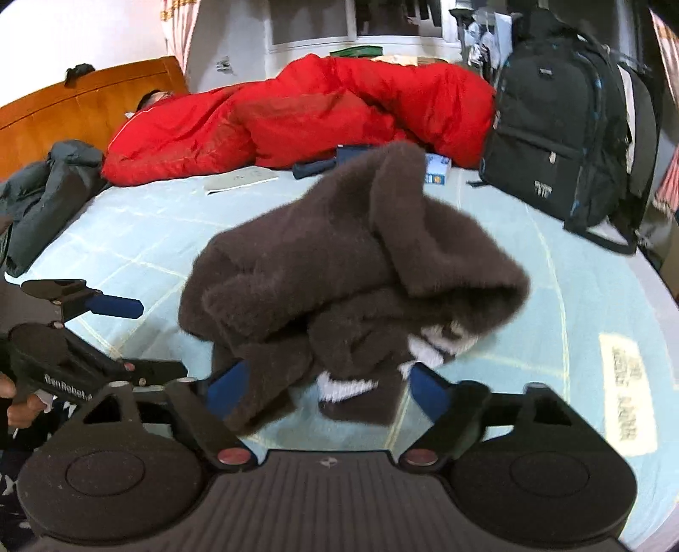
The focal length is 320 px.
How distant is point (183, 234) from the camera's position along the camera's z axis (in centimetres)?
51.5

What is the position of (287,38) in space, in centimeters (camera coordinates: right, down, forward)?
(-36.4, -215.4, 202.5)

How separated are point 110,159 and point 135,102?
604 millimetres

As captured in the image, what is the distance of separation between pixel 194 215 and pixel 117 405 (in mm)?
579

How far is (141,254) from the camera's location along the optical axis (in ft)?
1.541

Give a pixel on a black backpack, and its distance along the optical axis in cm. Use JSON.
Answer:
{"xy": [560, 128], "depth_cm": 42.9}

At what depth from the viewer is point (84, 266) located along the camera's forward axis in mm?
459

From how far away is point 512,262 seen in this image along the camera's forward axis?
0.176 metres

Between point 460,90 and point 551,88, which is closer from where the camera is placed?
point 551,88

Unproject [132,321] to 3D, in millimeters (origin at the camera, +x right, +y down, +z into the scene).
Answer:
(-245, 36, 335)

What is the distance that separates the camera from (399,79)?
1.936ft

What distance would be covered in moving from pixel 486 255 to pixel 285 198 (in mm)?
502

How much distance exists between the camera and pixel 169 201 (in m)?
0.676

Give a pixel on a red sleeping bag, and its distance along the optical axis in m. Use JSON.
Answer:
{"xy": [306, 115], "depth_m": 0.633}

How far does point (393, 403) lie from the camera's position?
231 millimetres

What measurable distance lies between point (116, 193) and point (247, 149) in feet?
1.615

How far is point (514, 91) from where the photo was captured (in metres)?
0.491

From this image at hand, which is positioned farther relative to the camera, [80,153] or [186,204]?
[80,153]

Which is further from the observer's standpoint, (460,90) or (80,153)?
(80,153)
